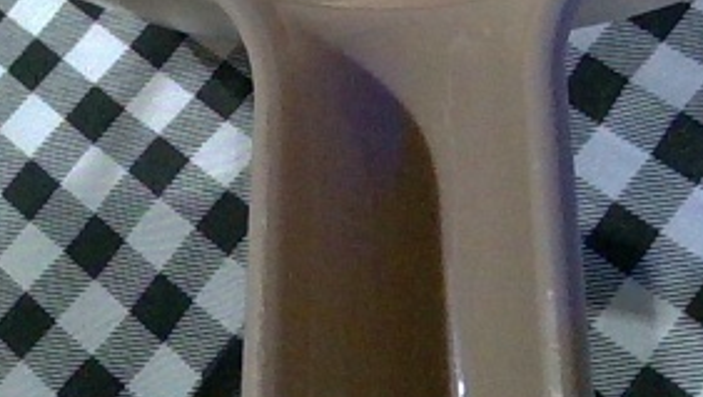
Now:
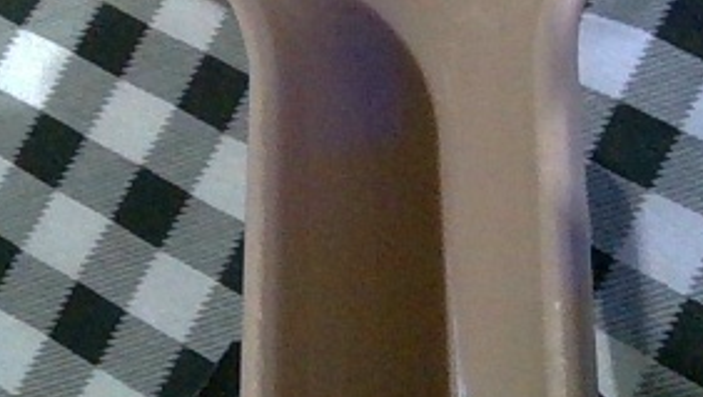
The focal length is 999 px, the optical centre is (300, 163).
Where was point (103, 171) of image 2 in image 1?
[71, 84]
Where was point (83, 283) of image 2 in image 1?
[37, 159]
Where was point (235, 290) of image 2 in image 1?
[141, 178]
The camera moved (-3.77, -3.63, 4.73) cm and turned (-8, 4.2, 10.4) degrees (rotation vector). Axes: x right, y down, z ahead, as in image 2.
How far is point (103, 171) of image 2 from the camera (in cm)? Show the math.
Match in image 1: (71, 84)
Lens distortion: small
With the camera's turn undone = (71, 84) rotated by (8, -4.2, -10.4) degrees = (-36, -10)
Parallax in y = -10 - 171 = -181 px
Pixels from centre = -10 - 163 = -173 px
Depth = (focal length · move down - pixels from centre · move ahead) / parallax = (999 · (-3.63) - (-173) · 4.73) / (-181) = (-3626.37 - (-818.29)) / (-181) = -2808.08 / (-181) = 15.5 cm
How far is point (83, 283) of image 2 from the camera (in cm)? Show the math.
Match in image 1: (37, 159)
Lens distortion: small
With the camera's turn undone = (37, 159) rotated by (8, -4.2, -10.4) degrees = (-54, 74)
Parallax in y = 74 - 283 = -209 px
Pixels from centre = 74 - 163 = -89 px
Depth = (focal length · move down - pixels from centre · move ahead) / parallax = (999 · (-3.63) - (-89) · 4.73) / (-209) = (-3626.37 - (-420.97)) / (-209) = -3205.4 / (-209) = 15.3 cm
